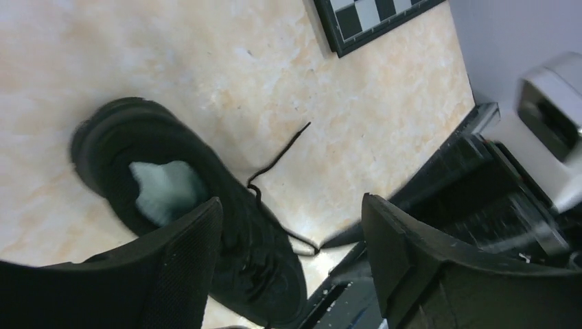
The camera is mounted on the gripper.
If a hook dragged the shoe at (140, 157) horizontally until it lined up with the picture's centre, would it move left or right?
right

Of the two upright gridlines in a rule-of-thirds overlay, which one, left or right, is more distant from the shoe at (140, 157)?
right

